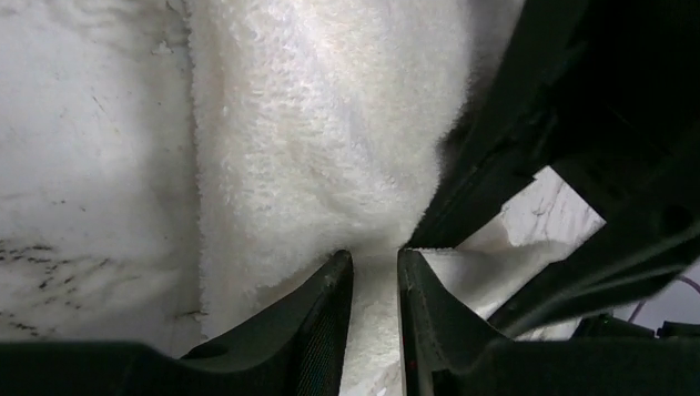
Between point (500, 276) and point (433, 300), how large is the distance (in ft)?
0.299

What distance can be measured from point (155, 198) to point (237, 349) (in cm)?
4.7

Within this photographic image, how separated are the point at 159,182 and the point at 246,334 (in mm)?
43

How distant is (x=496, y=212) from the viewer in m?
0.185

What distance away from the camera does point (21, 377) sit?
0.034 meters

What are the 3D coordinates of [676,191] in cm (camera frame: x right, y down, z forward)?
(8.1, -0.2, 11.1)

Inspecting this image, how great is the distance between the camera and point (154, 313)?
0.114m

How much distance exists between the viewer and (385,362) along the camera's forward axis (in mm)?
184

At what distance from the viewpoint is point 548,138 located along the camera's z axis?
0.527 feet

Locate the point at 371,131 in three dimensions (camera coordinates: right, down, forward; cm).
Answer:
(0.6, -1.9, 13.9)

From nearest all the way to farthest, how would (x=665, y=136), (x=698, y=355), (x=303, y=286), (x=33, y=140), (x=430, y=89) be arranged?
(x=698, y=355), (x=33, y=140), (x=303, y=286), (x=665, y=136), (x=430, y=89)

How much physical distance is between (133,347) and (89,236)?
7.4 centimetres

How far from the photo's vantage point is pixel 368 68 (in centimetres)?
13.6

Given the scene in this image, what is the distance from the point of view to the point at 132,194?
10.4 cm

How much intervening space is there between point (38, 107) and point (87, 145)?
0.010 metres

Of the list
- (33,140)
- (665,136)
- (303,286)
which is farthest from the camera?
(665,136)

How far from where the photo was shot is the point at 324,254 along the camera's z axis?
14.5 centimetres

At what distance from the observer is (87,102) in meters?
0.094

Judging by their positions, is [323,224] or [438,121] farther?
[438,121]

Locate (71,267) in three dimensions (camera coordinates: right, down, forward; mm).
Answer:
(-54, 14, 99)

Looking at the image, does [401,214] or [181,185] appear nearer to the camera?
[181,185]

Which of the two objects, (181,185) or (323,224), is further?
(323,224)

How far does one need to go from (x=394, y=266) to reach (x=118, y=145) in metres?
0.098
